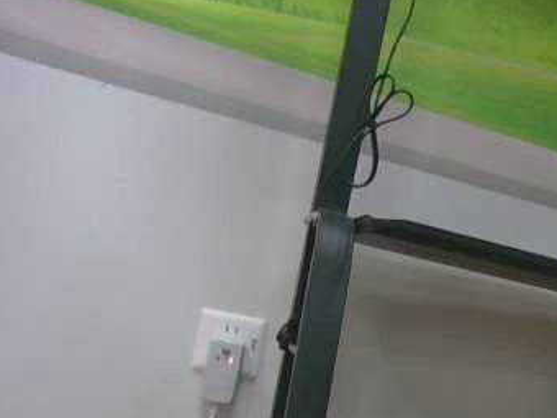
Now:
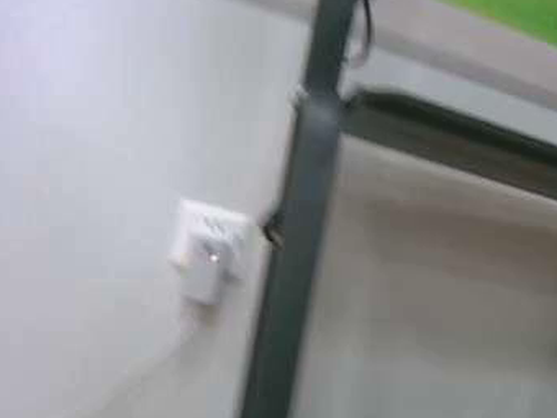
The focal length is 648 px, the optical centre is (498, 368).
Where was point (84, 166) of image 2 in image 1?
[112, 281]
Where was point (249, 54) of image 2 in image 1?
[265, 173]
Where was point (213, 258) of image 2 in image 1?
[231, 360]
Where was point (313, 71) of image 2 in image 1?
[325, 192]
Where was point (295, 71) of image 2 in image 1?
[309, 190]
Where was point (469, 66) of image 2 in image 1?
[468, 171]
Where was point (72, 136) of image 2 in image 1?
[102, 255]
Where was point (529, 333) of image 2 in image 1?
[533, 416]
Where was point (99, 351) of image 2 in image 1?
out of view
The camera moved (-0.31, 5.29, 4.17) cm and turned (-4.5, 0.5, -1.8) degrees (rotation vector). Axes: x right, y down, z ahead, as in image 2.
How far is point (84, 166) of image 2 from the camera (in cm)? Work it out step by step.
In image 1: (112, 281)
Lens distortion: too large to triangulate
Estimated depth ~ 78.2 cm
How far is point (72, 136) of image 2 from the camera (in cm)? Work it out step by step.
In image 1: (102, 255)
Lens distortion: too large to triangulate
Estimated depth ~ 77.0 cm
